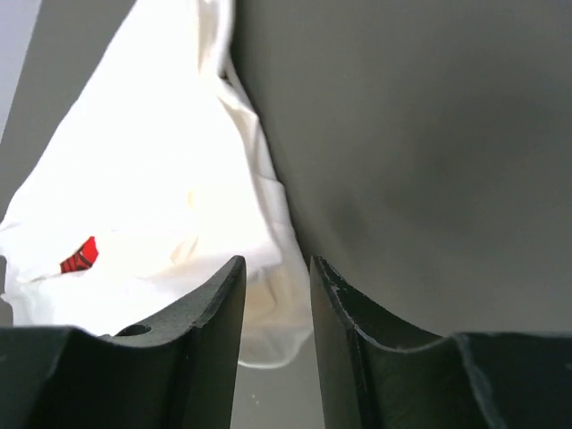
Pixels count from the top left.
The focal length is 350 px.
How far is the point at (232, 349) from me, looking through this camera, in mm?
109 millimeters

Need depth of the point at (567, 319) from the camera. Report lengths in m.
0.129 meters

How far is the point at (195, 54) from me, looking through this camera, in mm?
205 millimeters

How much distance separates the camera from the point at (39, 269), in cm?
48.0 centimeters

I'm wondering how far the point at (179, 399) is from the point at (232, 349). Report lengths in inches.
2.1 inches

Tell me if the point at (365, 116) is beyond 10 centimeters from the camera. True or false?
True

